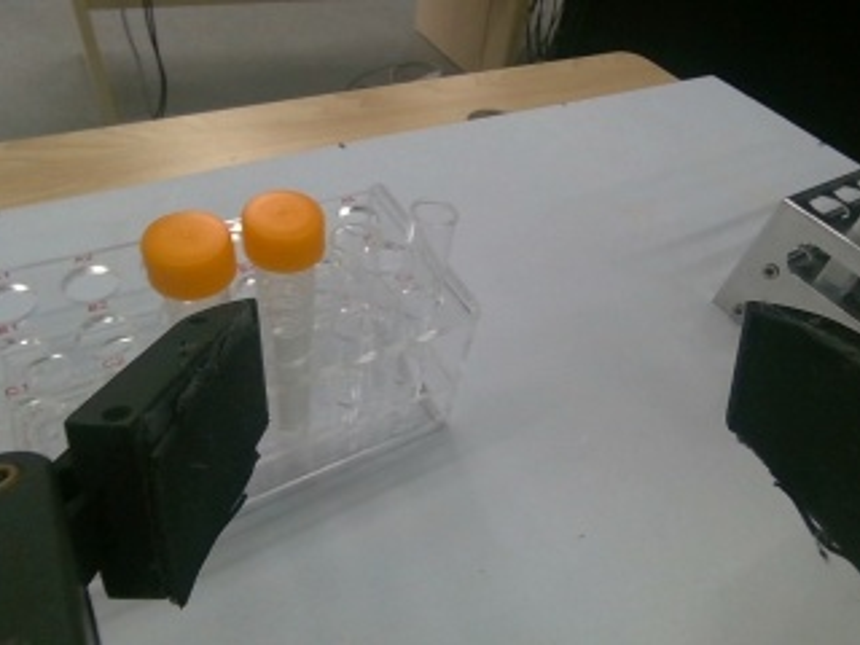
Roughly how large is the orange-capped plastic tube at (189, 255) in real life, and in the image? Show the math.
Real span ≈ 2.0 cm
Endpoints: (147, 266), (233, 244)
Span in the image = √((233 − 147)² + (266 − 244)²) = 89 px
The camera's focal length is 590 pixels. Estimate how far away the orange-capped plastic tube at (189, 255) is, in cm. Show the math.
Depth = focal length × real span / span in the image = 590 × 2.0 / 89 = 13.3 cm
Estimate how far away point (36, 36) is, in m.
1.81
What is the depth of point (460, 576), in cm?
21.3
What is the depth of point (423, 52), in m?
2.13
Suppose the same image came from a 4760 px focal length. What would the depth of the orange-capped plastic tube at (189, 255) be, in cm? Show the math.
Depth = focal length × real span / span in the image = 4760 × 2.0 / 89 = 107.0 cm
